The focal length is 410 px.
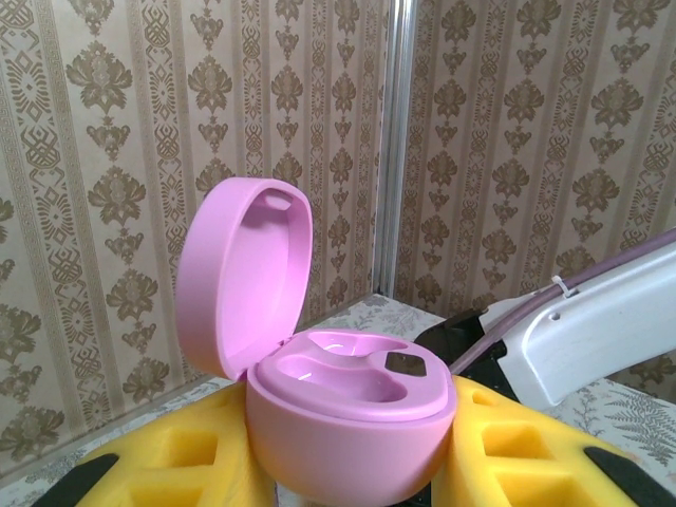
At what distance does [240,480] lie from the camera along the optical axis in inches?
2.38

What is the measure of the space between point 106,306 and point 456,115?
684 mm

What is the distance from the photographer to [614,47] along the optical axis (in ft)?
2.016

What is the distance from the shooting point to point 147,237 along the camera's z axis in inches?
21.64

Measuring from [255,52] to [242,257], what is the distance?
23.74 inches

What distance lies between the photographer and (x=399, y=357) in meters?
0.089

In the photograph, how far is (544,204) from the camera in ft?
2.397

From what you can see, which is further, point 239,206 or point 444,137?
point 444,137

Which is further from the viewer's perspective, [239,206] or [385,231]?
[385,231]

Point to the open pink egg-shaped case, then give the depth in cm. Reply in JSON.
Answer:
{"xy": [349, 417], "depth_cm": 6.4}

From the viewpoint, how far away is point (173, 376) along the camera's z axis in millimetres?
633

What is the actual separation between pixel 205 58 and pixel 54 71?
0.183 metres

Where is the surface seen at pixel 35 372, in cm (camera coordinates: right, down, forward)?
(-36.5, 14.1, 48.4)

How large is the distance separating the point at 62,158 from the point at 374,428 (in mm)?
521

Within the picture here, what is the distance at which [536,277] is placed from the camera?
0.770m

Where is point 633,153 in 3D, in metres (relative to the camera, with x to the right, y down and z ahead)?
(0.450, -0.155, 0.628)

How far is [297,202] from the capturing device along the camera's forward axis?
9.8cm

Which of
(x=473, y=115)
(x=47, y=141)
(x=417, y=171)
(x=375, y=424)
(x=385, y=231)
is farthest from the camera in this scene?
(x=385, y=231)
